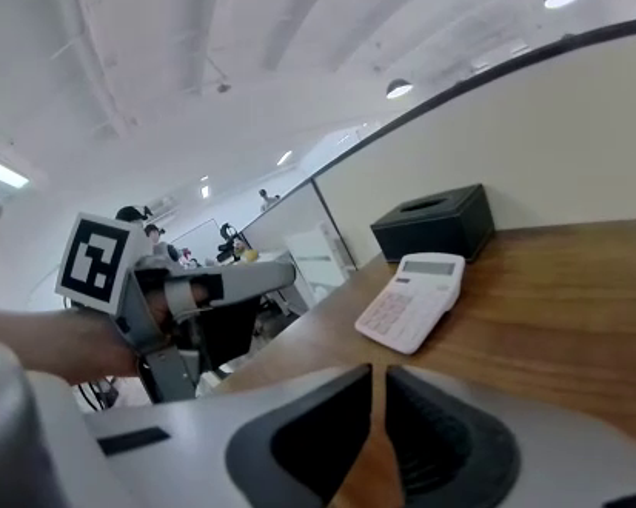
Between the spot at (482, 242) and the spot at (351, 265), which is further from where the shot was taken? The spot at (351, 265).
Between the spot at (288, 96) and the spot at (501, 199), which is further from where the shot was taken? The spot at (288, 96).
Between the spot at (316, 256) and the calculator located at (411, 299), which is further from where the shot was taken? The spot at (316, 256).
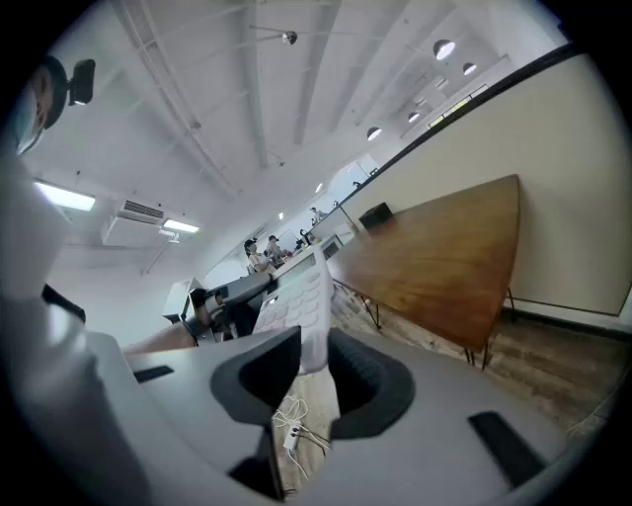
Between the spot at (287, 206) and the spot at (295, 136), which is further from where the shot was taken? The spot at (287, 206).
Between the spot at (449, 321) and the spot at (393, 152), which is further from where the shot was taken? The spot at (393, 152).
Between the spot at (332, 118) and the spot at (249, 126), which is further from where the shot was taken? The spot at (332, 118).
